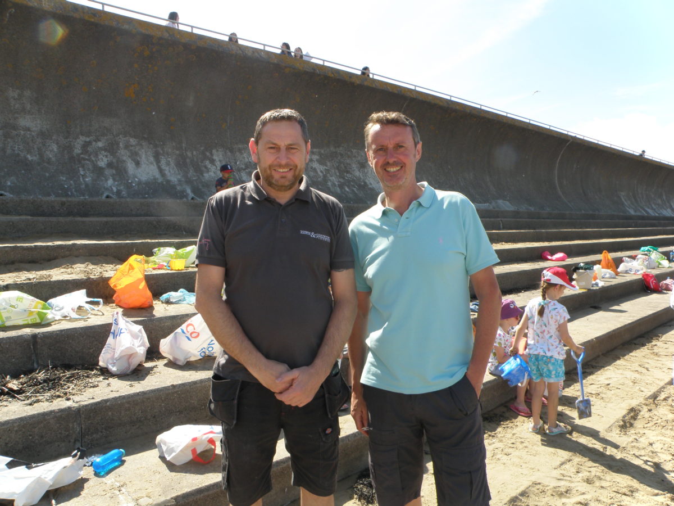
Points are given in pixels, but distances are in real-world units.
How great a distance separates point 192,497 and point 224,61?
7934 millimetres

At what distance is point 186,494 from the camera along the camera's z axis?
2129mm

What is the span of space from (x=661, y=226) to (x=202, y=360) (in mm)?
22087

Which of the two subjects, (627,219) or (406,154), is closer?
(406,154)

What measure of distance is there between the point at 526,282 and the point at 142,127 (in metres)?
6.67

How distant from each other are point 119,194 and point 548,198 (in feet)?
51.5

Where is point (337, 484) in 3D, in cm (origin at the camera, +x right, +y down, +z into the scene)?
(0, 140, 282)

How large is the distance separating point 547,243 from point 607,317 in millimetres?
3782

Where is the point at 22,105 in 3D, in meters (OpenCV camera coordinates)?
(-4.42, -2.06, 6.55)

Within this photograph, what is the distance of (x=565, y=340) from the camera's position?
3832 mm

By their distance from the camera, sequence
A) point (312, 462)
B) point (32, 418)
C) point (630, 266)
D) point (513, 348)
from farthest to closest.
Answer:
point (630, 266)
point (513, 348)
point (32, 418)
point (312, 462)

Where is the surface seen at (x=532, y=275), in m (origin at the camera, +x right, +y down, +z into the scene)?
(3.00, 0.34, 7.16)

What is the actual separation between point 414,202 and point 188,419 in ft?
6.45

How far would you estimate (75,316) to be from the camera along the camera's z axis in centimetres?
324

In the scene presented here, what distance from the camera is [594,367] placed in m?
5.33

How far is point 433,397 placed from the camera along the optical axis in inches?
70.2

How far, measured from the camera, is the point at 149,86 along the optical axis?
785cm

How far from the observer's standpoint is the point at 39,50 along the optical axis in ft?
21.6

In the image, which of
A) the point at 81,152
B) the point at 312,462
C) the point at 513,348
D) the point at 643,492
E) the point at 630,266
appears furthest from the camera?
the point at 630,266

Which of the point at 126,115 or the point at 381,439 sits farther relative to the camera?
the point at 126,115

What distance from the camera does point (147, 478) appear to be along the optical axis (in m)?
2.22

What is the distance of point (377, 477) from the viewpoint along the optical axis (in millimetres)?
1869
